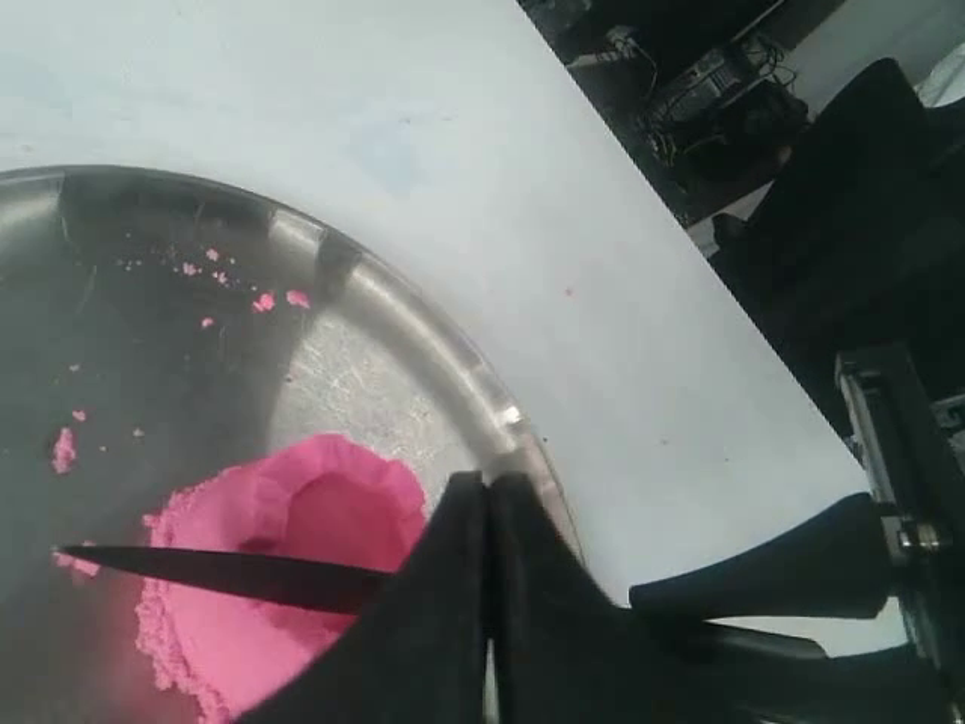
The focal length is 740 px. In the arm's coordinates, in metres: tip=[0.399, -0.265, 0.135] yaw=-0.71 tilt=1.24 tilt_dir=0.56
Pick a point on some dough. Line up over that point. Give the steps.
Dough: at (249, 634)
Going straight down, the gripper lands at: (206, 690)
Offset right in the image: about 0.003 m
Offset up in the image: about 0.010 m
Image right, in the arm's axes = (cos(yaw), sin(yaw)) = (cos(-0.71), sin(-0.71)) = (0.758, -0.652)
Image up, in the arm's axes = (-sin(yaw), cos(yaw)) = (0.652, 0.758)
Move = offset right * image right + offset up * image up = 0.003 * (0.758, -0.652) + 0.010 * (0.652, 0.758) = (0.009, 0.006) m
Target = tip + move = (0.399, -0.265) + (0.009, 0.006) = (0.408, -0.259) m
Length of the move = sqrt(0.009^2 + 0.006^2) = 0.011 m
Lined up before the move (within 0.02 m)? 0.011 < 0.02, so yes
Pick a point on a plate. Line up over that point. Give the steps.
Plate: at (391, 309)
Going straight down, the gripper lands at: (206, 690)
Offset right in the image: about 0.034 m
Offset up in the image: about 0.146 m
Image right, in the arm's axes = (cos(yaw), sin(yaw)) = (cos(-0.71), sin(-0.71)) = (0.758, -0.652)
Image up, in the arm's axes = (-sin(yaw), cos(yaw)) = (0.652, 0.758)
Move = offset right * image right + offset up * image up = 0.034 * (0.758, -0.652) + 0.146 * (0.652, 0.758) = (0.121, 0.088) m
Target = tip + move = (0.399, -0.265) + (0.121, 0.088) = (0.520, -0.177) m
Length of the move = sqrt(0.121^2 + 0.088^2) = 0.150 m
Lined up before the move (within 0.02 m)? 0.150 >= 0.02, so no
